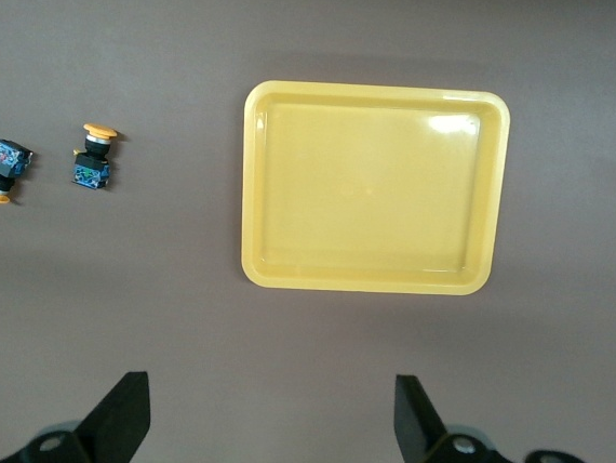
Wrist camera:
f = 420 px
From the viewpoint of this photo, the point at 349,417 is 62.4 centimetres away.
Measured point to point, the point at 565,311 and the point at 549,279 are 5.5 centimetres apart.
The point at 549,279 lies at roughly 59.0 centimetres from the camera.
The estimated depth of the point at 565,311 from the camera is 59.9 centimetres.
In this image, the depth of the point at 539,394 is roughly 62.2 centimetres.
The distance between the lens and the point at 241,276 is 58.3 centimetres.
